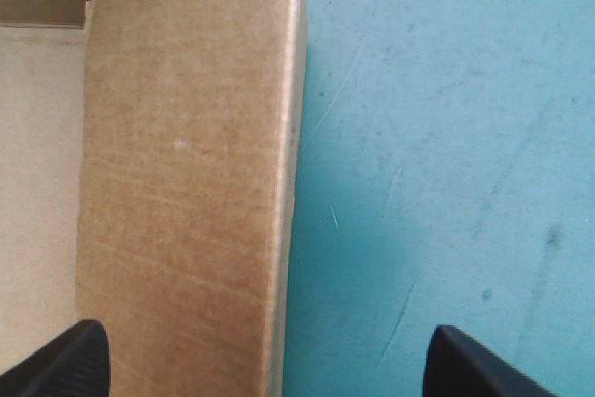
the brown cardboard box at (183, 202) left/right of gripper: left
sensor-to-brown cardboard box at (183, 202) distance: 6.0 inches
